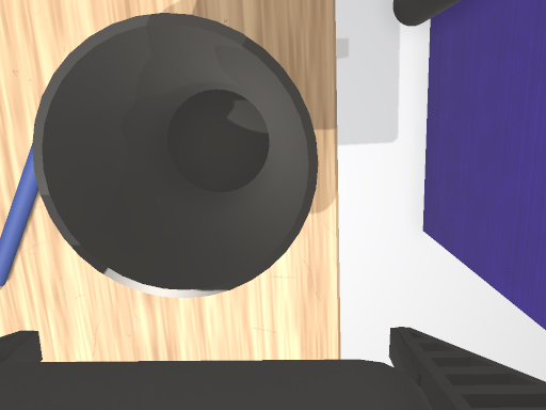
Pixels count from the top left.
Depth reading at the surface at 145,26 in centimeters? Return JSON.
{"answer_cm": 11.7}
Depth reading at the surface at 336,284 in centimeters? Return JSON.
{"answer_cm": 24.7}
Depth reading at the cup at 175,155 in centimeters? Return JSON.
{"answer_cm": 22.5}
